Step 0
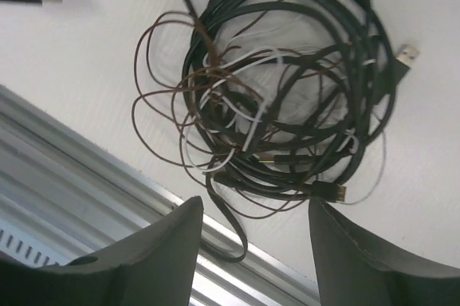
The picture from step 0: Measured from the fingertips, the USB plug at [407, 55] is 19.3 centimetres away.
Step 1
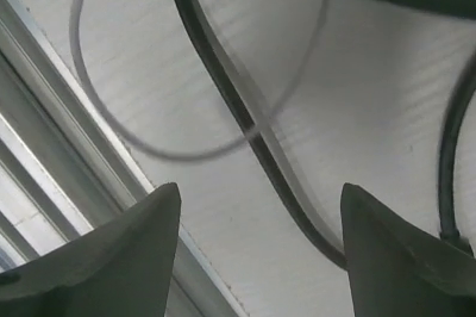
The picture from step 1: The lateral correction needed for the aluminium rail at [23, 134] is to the left.
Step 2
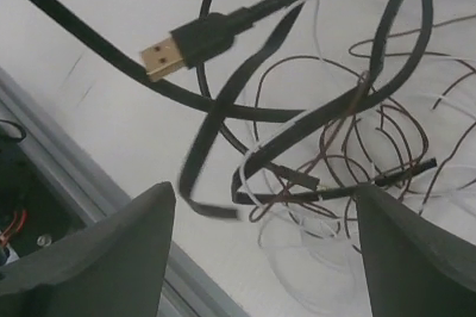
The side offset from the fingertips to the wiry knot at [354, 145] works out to 6.7 centimetres right.
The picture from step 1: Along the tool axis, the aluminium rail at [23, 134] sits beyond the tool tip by 5.1 centimetres.
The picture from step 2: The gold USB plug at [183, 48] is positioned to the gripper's left.
